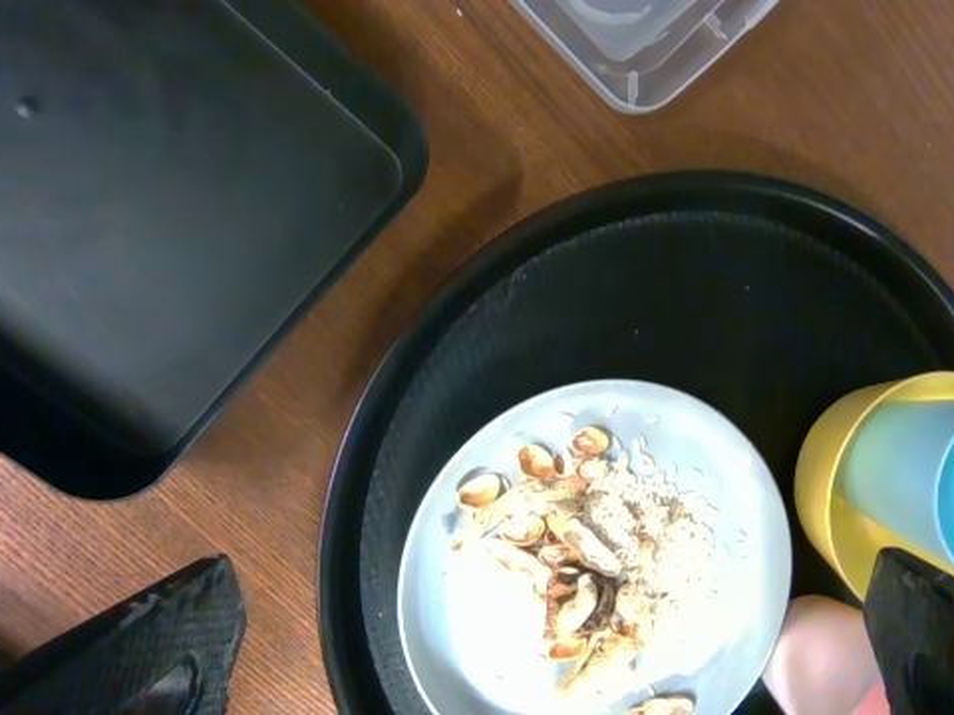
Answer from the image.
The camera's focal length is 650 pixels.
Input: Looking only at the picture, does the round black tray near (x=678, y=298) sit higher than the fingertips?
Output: Yes.
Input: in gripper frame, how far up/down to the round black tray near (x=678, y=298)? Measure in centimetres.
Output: 4.1 cm down.
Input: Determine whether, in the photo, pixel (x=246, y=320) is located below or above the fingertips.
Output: Above.
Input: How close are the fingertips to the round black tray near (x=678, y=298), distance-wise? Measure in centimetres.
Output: Approximately 23.7 cm.
